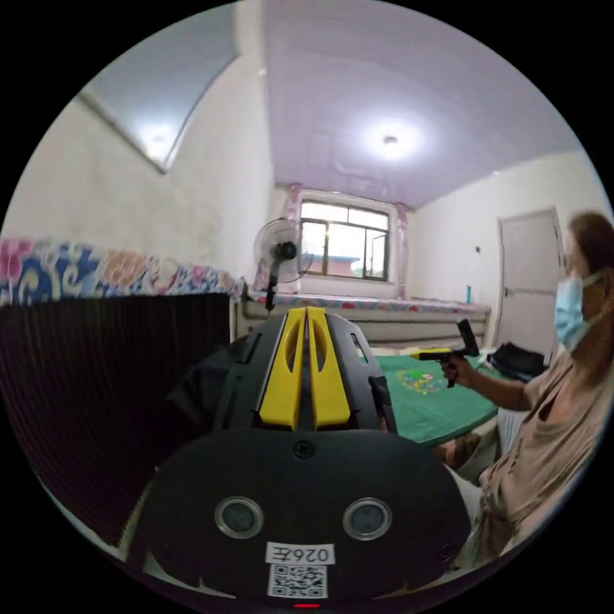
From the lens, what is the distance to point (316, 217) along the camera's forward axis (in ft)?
12.098

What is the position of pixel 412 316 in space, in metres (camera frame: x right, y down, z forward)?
(1.381, 0.049, 2.198)

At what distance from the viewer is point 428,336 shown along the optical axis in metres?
2.298

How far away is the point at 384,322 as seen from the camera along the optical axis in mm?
2148

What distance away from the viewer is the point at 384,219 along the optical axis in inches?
152.18

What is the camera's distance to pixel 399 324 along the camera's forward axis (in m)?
2.186

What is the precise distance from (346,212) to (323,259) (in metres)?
1.268

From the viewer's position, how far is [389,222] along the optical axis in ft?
12.703

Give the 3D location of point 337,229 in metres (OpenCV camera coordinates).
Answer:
(0.624, -1.886, 3.770)

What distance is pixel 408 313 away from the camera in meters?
2.180

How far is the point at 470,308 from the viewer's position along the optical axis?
237.9 cm

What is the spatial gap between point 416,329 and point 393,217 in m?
3.122

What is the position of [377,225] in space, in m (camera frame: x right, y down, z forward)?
(1.624, -2.113, 3.868)

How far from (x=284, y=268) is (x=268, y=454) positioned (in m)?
1.465

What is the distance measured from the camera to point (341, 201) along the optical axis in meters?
3.672

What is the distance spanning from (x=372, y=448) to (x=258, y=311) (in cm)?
200.2
